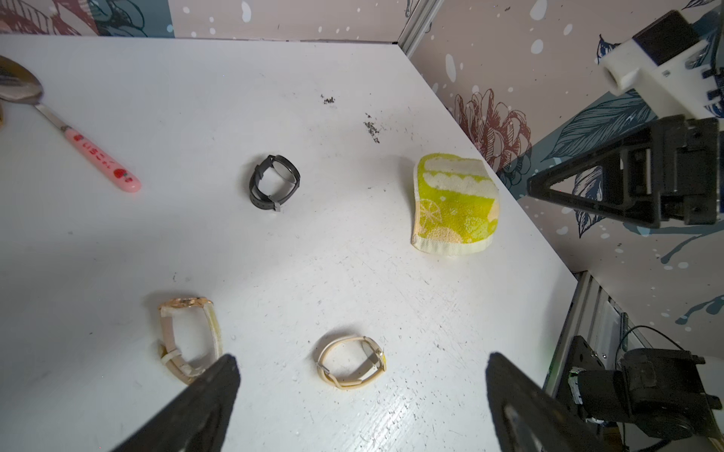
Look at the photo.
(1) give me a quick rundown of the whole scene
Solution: A white table holds three small strap-like loops, one black and two beige, plus a folded yellow-green cloth with a citrus print and a spoon with a pink handle. Dark gripper fingers show at the bottom edge, and other robot hardware is visible on the right. The floor or covering around the table has a floral and leaf pattern.
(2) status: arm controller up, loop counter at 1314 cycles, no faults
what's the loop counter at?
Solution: The loop counter is at 1314 cycles.
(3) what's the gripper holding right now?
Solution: Nothing, the gripper is empty.
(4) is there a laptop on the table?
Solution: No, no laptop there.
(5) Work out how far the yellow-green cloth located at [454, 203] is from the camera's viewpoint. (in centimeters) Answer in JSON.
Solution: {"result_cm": 37.9}
